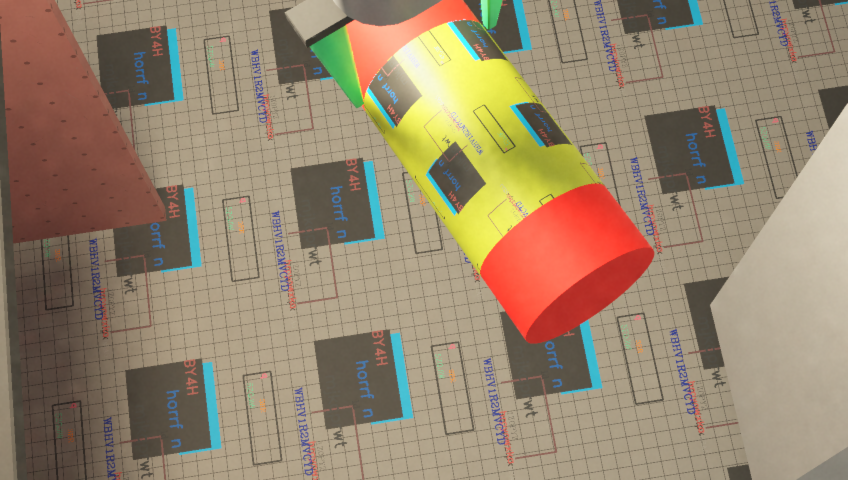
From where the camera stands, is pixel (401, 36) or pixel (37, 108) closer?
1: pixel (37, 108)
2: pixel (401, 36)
2
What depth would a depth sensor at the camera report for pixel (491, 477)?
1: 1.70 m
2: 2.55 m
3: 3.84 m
1
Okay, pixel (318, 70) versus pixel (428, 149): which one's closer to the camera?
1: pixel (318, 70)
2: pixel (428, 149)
2
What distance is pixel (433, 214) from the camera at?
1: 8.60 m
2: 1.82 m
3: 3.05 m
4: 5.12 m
2
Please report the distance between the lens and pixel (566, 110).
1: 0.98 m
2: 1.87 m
2
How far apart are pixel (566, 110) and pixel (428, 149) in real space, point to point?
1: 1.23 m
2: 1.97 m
1
